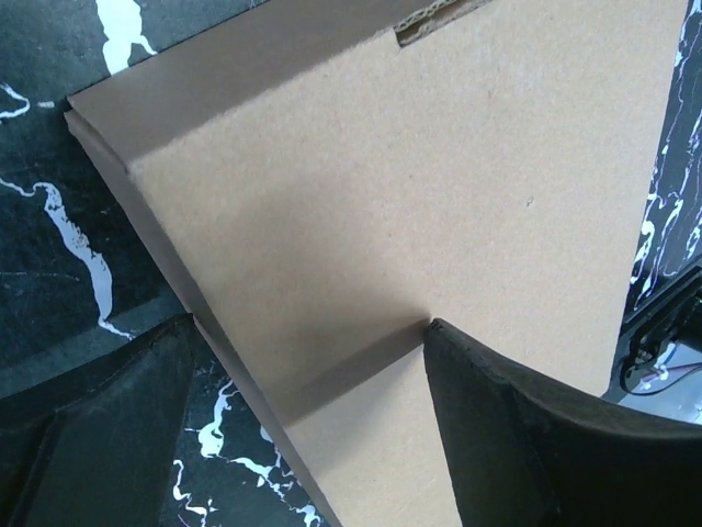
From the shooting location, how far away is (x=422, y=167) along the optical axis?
0.12 meters

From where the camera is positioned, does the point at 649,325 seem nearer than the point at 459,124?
No

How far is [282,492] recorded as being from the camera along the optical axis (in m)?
0.25

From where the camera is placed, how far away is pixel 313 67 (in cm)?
9.6

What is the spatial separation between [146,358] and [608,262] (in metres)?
0.19

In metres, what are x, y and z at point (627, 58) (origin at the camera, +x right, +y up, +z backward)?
(0.086, 0.064, -0.154)

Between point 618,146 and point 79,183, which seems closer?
point 79,183

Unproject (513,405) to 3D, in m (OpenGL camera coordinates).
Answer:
(0.028, -0.025, -0.085)

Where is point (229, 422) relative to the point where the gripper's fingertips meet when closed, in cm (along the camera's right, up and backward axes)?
(-4.0, -5.1, -5.7)

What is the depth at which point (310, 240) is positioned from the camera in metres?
0.11

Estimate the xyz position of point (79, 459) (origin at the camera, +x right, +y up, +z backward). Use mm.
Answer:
(-44, -32, -73)

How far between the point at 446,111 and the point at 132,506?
0.373 feet

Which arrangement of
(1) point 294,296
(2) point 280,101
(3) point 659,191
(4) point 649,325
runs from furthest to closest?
1. (4) point 649,325
2. (3) point 659,191
3. (1) point 294,296
4. (2) point 280,101

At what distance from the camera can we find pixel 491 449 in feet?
0.31

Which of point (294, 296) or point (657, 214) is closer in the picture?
point (294, 296)

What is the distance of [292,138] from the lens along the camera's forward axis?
0.10m

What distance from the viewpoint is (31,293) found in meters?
0.13

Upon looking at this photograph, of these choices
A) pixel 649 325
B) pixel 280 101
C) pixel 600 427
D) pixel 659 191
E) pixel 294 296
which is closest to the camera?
pixel 600 427

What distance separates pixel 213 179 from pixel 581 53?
11.2 centimetres

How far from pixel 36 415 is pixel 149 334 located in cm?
5.1

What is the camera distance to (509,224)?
0.505ft

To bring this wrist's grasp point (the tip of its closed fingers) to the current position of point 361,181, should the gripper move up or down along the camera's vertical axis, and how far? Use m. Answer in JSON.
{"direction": "up", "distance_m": 0.038}

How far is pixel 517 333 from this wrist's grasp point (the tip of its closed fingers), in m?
0.09

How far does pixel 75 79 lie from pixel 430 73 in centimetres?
9.0

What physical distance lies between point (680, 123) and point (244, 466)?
0.37m

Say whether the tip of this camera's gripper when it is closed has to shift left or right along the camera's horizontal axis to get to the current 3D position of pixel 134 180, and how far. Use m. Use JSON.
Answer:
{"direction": "left", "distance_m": 0.027}

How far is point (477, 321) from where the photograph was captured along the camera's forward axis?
0.17m
